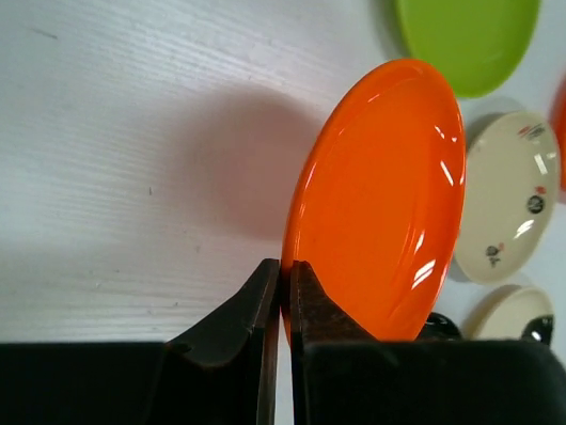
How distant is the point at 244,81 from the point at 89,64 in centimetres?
7.5

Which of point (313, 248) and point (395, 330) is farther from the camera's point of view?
point (395, 330)

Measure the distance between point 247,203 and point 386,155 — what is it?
89 millimetres

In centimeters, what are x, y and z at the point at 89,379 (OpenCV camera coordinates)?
(-1.5, 1.3, 3.2)

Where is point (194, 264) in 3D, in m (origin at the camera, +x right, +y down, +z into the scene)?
(-0.049, 0.029, 0.235)

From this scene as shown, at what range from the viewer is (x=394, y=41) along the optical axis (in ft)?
0.89

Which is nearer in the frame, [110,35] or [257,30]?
[110,35]

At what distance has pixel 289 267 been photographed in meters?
0.14

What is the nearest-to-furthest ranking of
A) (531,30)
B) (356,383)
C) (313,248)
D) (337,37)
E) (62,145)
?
(356,383) < (313,248) < (62,145) < (337,37) < (531,30)

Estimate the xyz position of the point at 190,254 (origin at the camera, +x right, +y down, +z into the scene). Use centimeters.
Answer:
(-5.1, 2.3, 23.3)

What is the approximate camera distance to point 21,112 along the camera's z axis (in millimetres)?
182

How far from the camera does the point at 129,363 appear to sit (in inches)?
1.31

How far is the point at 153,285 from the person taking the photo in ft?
0.74

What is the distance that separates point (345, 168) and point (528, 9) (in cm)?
25.3

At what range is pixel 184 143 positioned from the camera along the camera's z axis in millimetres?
219

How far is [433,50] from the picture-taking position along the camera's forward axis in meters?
0.28

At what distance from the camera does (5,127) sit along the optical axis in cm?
18.1

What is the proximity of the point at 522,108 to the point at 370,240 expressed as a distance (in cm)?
25.0

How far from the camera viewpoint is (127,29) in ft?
0.64

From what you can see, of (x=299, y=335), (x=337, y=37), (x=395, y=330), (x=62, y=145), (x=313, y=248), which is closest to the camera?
(x=299, y=335)

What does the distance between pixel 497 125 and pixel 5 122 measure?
1.059 ft

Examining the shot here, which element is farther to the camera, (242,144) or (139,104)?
(242,144)

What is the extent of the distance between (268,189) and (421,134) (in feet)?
0.30
